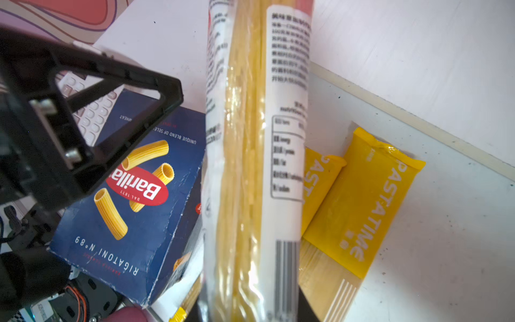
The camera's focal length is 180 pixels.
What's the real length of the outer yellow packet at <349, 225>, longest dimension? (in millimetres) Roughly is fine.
156 millimeters
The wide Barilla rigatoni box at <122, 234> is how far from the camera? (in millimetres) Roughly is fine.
200 millimeters
